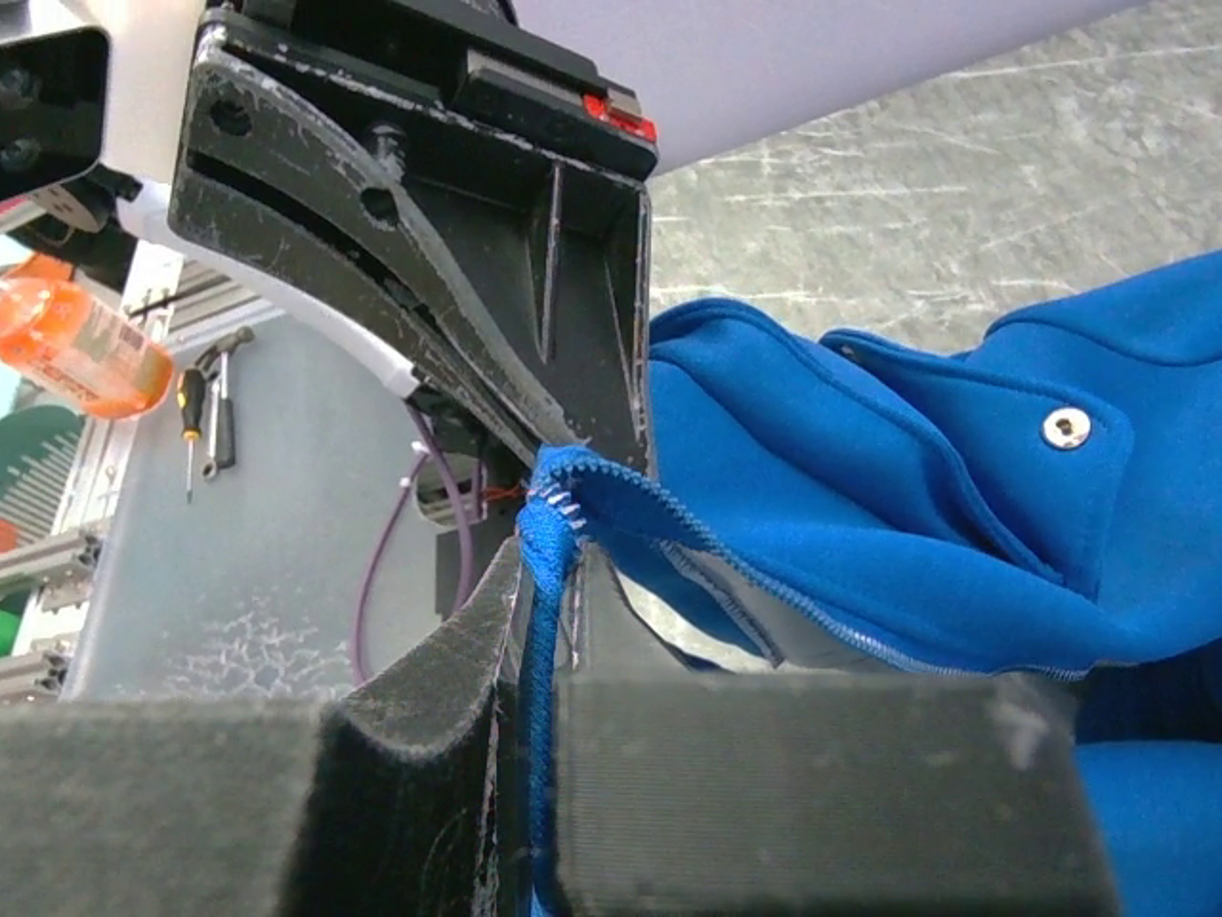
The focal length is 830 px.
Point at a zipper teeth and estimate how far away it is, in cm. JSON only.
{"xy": [554, 491], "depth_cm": 14.0}
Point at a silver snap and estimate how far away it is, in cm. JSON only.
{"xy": [1066, 428], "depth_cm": 25.2}
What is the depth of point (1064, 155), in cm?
60.0
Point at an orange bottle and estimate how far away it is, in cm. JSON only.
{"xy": [60, 335], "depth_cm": 77.5}
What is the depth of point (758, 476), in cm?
21.1
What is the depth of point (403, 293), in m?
0.18
